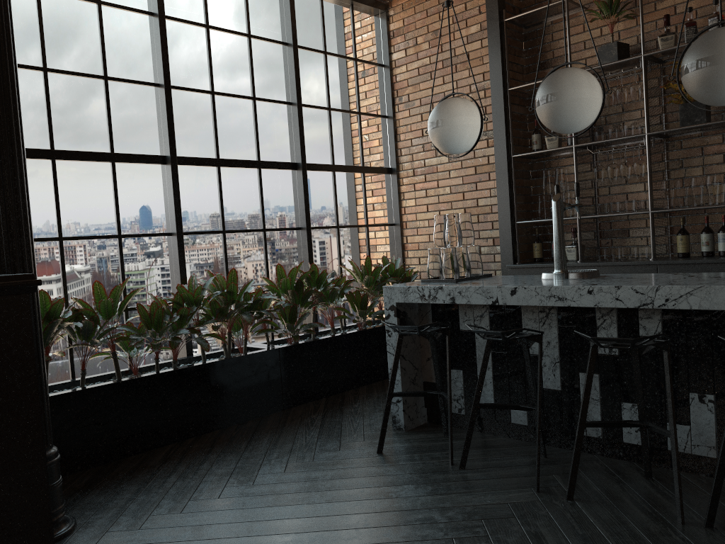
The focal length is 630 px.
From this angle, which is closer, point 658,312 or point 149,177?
point 658,312

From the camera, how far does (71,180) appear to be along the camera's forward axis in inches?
161

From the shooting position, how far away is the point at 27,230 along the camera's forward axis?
2678mm

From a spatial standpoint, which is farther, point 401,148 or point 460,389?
point 401,148

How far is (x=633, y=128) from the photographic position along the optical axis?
4.74 m

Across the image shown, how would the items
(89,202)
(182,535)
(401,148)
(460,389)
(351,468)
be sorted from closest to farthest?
1. (182,535)
2. (351,468)
3. (460,389)
4. (89,202)
5. (401,148)

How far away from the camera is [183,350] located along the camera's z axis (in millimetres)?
4595

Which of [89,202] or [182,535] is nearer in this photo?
[182,535]

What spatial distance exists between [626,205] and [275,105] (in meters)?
2.93

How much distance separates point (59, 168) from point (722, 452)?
3.95 metres

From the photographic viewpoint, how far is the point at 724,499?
2632 mm

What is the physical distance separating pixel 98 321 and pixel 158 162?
1341mm

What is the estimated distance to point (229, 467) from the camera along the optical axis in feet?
11.3

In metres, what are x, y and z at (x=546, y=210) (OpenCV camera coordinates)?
(1.58, -0.53, 5.37)

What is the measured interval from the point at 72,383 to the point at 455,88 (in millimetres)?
3996

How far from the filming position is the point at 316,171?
220 inches

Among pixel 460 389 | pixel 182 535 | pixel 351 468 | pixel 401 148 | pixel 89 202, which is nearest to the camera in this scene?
pixel 182 535

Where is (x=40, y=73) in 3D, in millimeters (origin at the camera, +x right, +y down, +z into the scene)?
(-2032, -1254, 3965)

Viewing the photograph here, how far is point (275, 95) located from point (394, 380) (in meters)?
2.87

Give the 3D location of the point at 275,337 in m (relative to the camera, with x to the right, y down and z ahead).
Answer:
(-0.72, 0.55, 5.25)

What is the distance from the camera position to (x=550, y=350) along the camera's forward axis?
335 cm

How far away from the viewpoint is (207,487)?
3.16 meters

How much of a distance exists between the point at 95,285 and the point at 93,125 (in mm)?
1152
